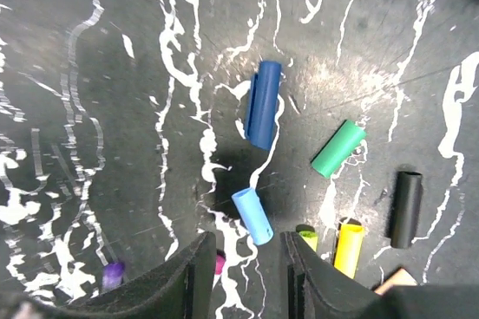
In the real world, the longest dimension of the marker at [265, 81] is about 40 mm.
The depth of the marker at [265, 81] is 162 mm.
